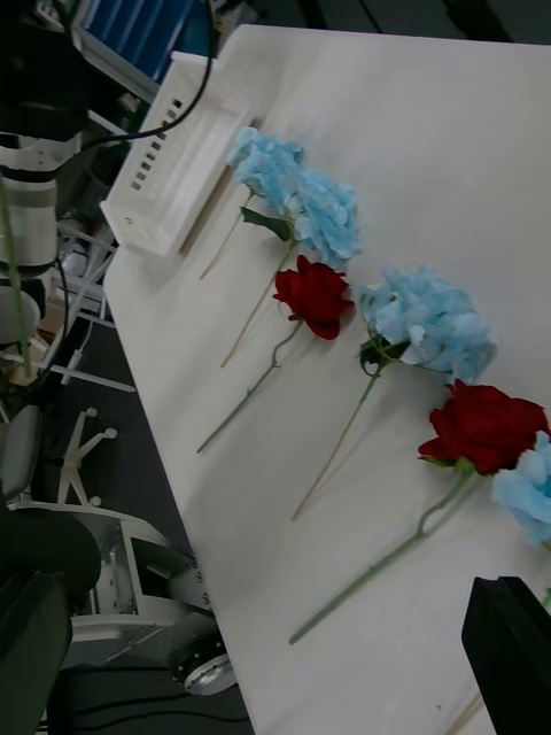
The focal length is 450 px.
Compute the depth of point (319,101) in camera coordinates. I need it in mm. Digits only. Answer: 696
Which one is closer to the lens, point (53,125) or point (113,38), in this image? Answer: point (53,125)
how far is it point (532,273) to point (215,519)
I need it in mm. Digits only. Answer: 481
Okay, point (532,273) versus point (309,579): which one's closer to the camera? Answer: point (532,273)
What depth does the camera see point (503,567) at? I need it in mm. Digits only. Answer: 348
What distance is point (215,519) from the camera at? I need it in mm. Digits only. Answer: 623
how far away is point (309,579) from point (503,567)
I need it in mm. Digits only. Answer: 205
